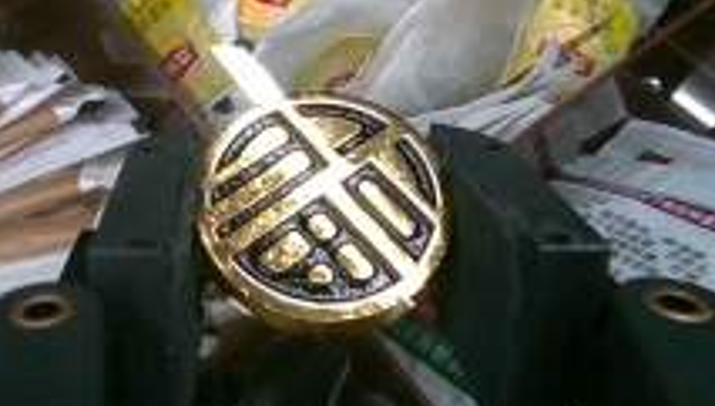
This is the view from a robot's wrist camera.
- deeper object, the spot at pixel <18, 159> vs the spot at pixel <18, 21>: the spot at pixel <18, 21>
- lens-to-spot at pixel <15, 82> distance: 0.155 m
- distance from camera to the spot at pixel <417, 52>: 0.154 m
- the spot at pixel <18, 159> ↔ the spot at pixel <18, 21> distance: 0.048 m
- point-to-point distance the spot at pixel <572, 353>–the spot at pixel <532, 209>: 0.014 m
- the spot at pixel <532, 209> distance to camera: 0.079 m
- more distant of the spot at pixel <572, 353> / the spot at pixel <474, 35>: the spot at pixel <474, 35>
